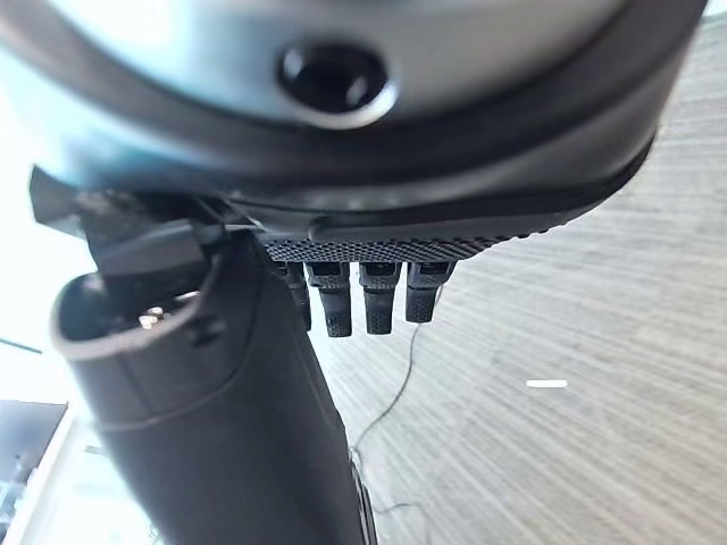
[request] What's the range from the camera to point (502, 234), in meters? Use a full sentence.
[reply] Relative to the camera, point (502, 234) sits at a depth of 0.07 m.
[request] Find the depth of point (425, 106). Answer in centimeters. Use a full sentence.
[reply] The depth of point (425, 106) is 5 cm.
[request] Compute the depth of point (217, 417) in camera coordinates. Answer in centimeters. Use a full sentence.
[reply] From the viewpoint of this photo, point (217, 417) is 6 cm away.
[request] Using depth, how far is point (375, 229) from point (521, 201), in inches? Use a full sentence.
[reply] The actual distance between point (375, 229) and point (521, 201) is close to 1 in.
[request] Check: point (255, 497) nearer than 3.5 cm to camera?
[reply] no
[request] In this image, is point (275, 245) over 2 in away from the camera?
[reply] yes
